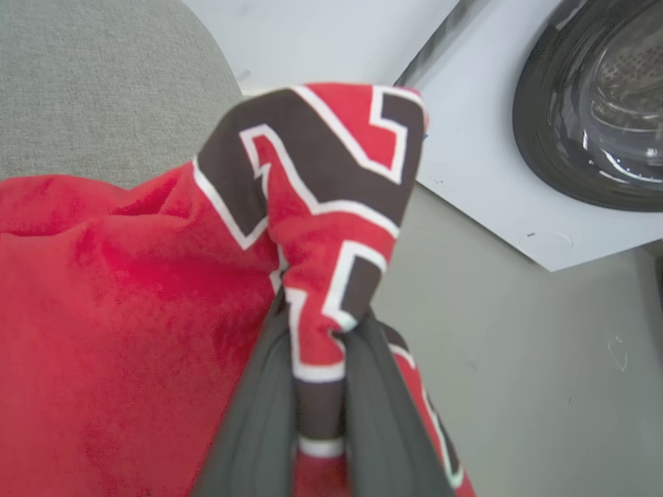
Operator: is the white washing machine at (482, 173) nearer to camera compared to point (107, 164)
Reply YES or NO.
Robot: NO
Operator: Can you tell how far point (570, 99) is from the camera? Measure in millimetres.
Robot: Around 499 mm.
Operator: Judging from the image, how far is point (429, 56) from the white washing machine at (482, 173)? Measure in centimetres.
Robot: approx 26.4 cm
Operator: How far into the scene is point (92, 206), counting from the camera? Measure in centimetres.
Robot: Somewhere near 13.4 cm.
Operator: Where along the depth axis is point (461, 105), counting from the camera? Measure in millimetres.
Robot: It's about 622 mm away.
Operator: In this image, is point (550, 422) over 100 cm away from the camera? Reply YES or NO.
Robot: NO
